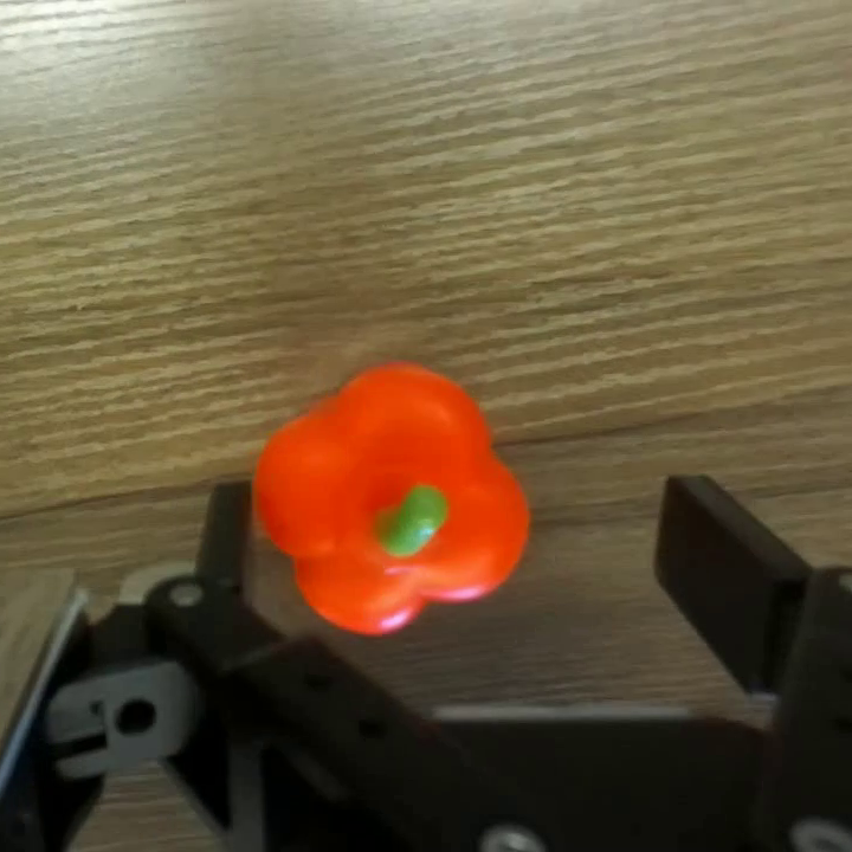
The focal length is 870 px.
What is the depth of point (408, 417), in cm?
17.0
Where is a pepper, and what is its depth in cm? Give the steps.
Location: (380, 462)
Edge pixels: (333, 396), (441, 602)
Size in pixels = √((441 - 333)² + (602 - 396)²) = 233 px
Real size ≈ 4.7 cm
Distance from the camera = focal length · real size / size in pixels = 870 · 4.7 / 233 = 17.5 cm
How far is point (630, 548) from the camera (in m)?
0.222
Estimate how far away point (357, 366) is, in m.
0.213
